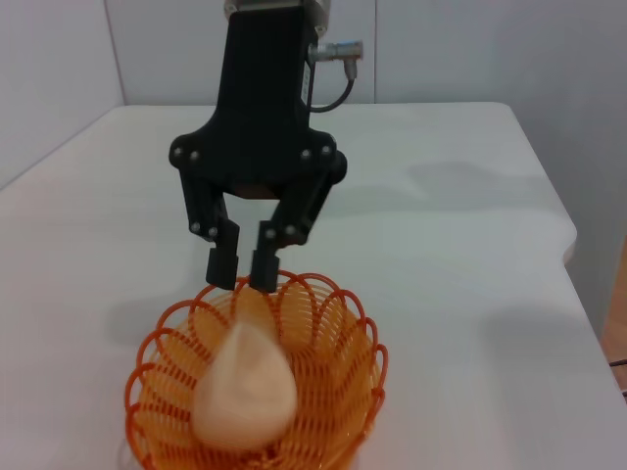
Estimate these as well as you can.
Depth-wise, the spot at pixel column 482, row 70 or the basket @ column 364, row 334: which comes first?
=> basket @ column 364, row 334
